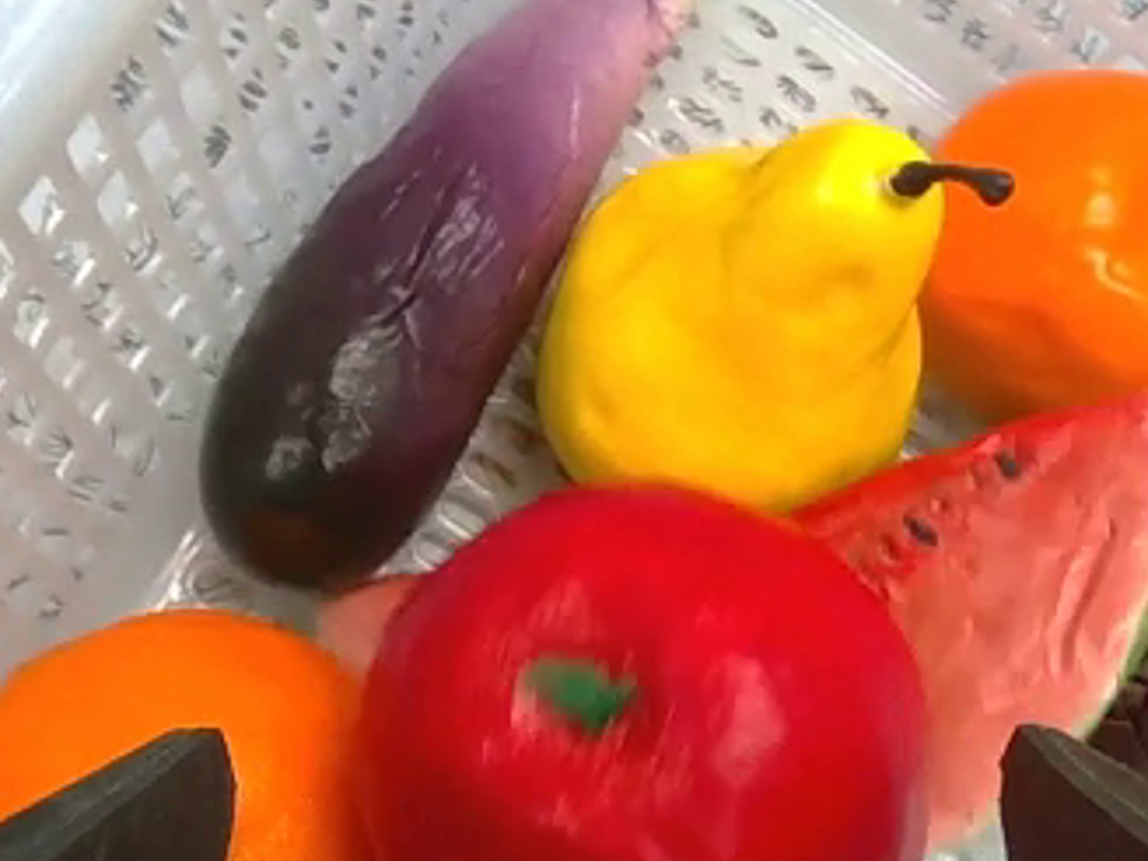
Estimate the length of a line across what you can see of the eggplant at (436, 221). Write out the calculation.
True span: about 3.8 cm
Opposite edges: (352, 177), (547, 280)
Span in the image = sqrt((547 - 352)^2 + (280 - 177)^2) = 221 px
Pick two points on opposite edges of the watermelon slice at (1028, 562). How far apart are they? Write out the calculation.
True span: about 5.4 cm
Opposite edges: (978, 440), (1095, 721)
Span in the image = sqrt((1095 - 978)^2 + (721 - 440)^2) = 304 px
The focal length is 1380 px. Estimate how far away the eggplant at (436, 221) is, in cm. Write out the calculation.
Distance = focal length * true span / span in the image = 1380 * 3.8 / 221 = 23.7 cm
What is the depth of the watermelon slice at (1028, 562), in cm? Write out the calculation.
Distance = focal length * true span / span in the image = 1380 * 5.4 / 304 = 24.5 cm
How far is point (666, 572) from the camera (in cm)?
17.0
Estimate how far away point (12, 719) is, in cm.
19.1
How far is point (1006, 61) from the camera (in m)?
0.310
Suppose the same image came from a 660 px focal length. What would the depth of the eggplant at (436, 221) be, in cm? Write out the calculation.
Distance = focal length * true span / span in the image = 660 * 3.8 / 221 = 11.3 cm
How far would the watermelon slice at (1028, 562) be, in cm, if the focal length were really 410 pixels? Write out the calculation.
Distance = focal length * true span / span in the image = 410 * 5.4 / 304 = 7.3 cm
